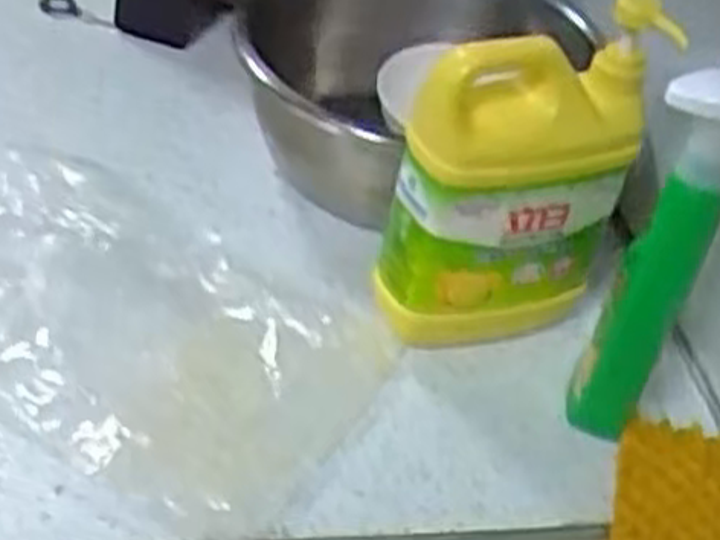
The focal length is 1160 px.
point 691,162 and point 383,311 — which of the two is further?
point 383,311

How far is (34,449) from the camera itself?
636 millimetres

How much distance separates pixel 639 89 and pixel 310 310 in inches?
9.23

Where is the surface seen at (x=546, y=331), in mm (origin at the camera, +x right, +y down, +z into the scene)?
(117, 39, 743)

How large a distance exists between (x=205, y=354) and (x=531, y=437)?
7.99 inches

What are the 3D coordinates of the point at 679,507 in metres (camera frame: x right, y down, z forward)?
(0.176, 0.131, 0.663)

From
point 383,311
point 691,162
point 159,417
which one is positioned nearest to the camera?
point 691,162

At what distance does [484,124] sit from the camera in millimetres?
625

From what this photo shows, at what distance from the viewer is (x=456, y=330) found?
0.720 m

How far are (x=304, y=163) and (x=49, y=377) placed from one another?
21.4 cm

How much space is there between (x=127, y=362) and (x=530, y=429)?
0.806 ft

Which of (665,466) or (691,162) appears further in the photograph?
(665,466)

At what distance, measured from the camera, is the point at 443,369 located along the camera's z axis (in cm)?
71.7

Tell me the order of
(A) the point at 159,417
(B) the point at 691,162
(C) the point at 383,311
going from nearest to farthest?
(B) the point at 691,162 < (A) the point at 159,417 < (C) the point at 383,311

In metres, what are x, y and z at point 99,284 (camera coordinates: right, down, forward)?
(-0.162, 0.009, 0.716)

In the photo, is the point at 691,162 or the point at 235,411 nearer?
the point at 691,162

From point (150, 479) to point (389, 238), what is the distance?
8.03 inches

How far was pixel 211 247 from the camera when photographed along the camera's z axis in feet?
2.371

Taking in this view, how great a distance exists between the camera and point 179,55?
2.865 feet

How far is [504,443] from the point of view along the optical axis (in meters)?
0.712

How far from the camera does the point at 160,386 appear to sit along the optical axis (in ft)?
2.170

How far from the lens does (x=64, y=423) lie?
0.645 meters

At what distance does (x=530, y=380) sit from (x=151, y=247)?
0.249m
